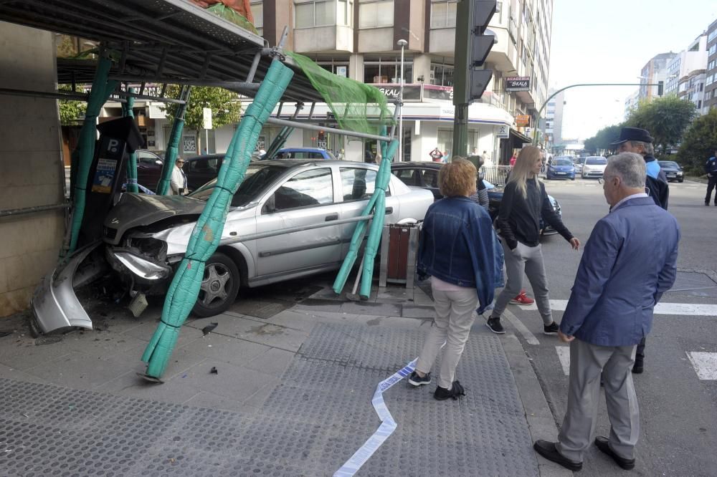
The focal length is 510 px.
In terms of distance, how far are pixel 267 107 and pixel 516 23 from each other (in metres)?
33.8

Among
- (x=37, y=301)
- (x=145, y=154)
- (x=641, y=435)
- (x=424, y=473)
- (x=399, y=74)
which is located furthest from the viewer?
(x=399, y=74)

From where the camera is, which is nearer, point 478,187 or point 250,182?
point 250,182

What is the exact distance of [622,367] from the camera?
9.60ft

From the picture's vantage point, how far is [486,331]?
207 inches

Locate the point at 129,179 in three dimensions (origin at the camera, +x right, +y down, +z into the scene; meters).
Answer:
(-3.42, -0.88, 7.67)

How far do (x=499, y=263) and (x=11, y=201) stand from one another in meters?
4.72

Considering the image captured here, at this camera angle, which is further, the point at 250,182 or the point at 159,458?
the point at 250,182

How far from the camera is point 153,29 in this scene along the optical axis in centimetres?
437

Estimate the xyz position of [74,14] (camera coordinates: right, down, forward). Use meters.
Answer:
(-2.21, -1.74, 4.00)

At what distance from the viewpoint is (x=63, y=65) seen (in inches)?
250

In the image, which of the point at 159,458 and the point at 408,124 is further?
the point at 408,124

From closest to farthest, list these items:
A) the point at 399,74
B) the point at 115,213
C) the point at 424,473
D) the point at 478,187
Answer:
the point at 424,473 → the point at 115,213 → the point at 478,187 → the point at 399,74

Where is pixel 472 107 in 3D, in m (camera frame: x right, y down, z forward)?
(6.53, -7.51, 29.31)

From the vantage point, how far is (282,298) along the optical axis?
244 inches

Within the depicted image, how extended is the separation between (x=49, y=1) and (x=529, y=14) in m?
45.4

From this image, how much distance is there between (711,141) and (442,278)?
4321 centimetres

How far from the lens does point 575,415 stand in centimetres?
297

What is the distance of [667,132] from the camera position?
49.2m

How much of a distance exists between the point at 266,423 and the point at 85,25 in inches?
147

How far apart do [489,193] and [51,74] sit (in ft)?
28.1

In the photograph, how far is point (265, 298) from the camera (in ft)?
20.2

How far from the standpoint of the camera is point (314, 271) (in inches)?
247
